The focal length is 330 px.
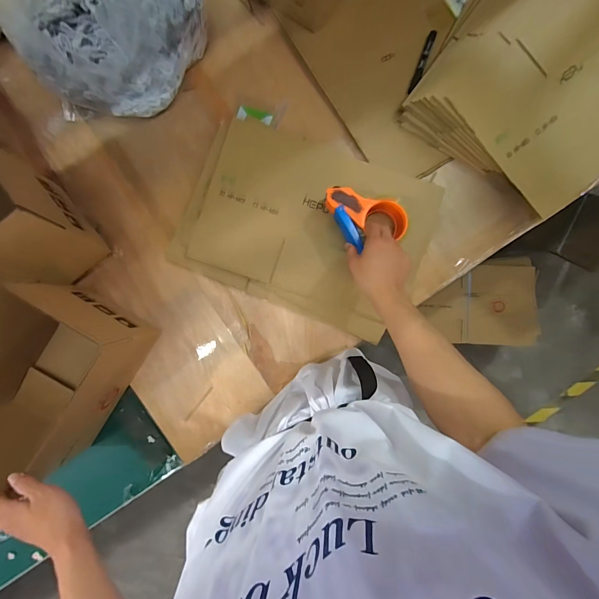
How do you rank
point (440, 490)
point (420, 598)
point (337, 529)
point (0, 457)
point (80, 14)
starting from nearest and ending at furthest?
point (420, 598), point (337, 529), point (440, 490), point (0, 457), point (80, 14)

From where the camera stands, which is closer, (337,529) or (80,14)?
(337,529)

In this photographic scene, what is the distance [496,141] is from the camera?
0.595 m

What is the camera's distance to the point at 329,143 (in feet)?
2.169

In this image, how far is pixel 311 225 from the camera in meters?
0.637

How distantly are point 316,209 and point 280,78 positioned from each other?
0.928ft

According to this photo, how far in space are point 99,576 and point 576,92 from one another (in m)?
1.052

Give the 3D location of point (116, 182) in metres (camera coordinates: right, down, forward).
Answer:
(-0.366, -0.233, 0.662)

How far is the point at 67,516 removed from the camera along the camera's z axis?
0.428 meters

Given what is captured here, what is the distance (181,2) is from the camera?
22.86 inches

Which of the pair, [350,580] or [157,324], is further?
[157,324]

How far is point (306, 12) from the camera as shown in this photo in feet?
2.026

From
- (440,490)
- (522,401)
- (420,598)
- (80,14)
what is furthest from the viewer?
(522,401)

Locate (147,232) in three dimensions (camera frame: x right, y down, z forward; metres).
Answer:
(-0.302, -0.132, 0.657)

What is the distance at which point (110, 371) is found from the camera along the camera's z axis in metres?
0.504

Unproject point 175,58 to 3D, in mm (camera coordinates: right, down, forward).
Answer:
(-232, -449, 618)

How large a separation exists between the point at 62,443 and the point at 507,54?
98.3cm

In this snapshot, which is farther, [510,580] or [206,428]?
[206,428]

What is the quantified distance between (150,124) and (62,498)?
65.8cm

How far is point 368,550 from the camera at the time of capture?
7.48 inches

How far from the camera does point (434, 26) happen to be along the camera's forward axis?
0.653 metres

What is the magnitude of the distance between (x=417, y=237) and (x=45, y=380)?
30.77 inches

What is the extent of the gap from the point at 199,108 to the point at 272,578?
75.3 centimetres
